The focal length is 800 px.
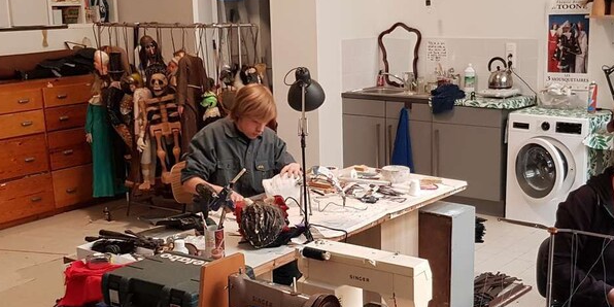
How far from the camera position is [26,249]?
5.81m

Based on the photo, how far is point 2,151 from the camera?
6185 millimetres

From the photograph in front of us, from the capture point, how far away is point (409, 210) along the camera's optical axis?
3.77 meters

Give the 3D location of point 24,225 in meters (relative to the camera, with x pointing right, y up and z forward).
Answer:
(-2.21, -0.56, 6.44)

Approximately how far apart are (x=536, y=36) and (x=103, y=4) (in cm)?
378

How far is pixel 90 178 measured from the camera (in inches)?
269

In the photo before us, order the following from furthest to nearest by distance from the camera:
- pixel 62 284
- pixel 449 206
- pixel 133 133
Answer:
1. pixel 133 133
2. pixel 62 284
3. pixel 449 206

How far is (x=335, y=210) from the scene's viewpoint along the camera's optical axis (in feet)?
12.1

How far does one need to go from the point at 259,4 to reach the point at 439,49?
1.64m

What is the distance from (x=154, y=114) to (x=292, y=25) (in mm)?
1249

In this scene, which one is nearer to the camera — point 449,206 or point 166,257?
point 166,257

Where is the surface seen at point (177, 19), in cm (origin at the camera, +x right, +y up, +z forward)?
(-110, 115, 695)

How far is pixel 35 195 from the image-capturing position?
6454mm

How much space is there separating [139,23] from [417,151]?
2.55 meters

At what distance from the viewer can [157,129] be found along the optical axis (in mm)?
5947

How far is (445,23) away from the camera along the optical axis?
21.8 ft

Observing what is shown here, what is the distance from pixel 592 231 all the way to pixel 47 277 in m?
3.68

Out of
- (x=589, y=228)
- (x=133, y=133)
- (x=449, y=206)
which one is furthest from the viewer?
(x=133, y=133)

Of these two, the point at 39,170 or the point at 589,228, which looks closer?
the point at 589,228

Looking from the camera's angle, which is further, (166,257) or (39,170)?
(39,170)

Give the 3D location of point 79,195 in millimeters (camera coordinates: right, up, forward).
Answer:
(-1874, -348, 6784)

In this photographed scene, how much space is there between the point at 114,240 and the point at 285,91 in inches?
131

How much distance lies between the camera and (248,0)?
7.11 metres
